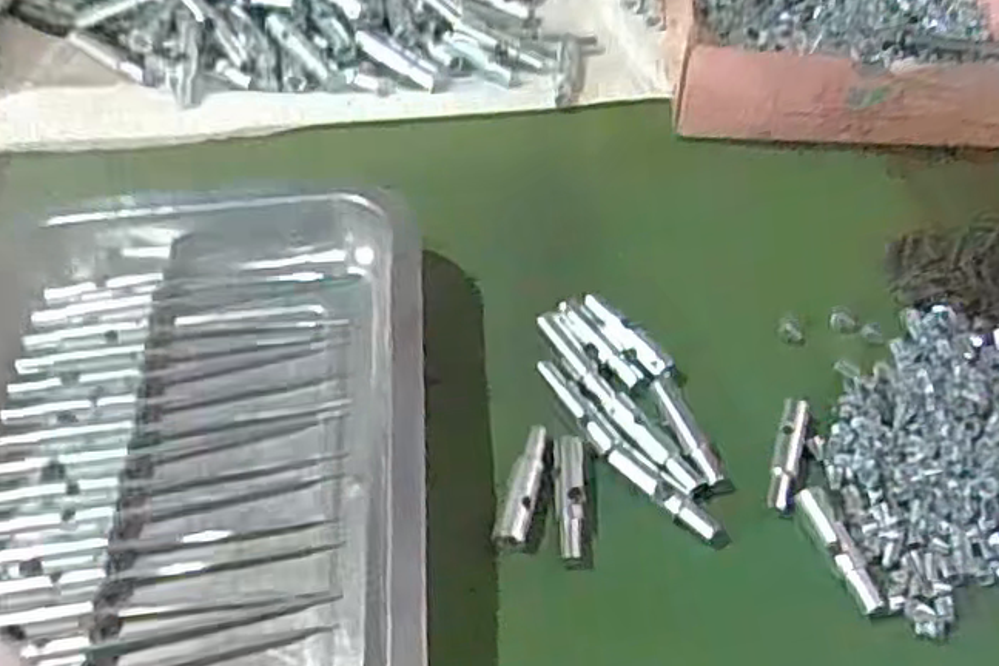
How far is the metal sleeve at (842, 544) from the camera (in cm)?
35.8
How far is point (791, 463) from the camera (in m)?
0.378
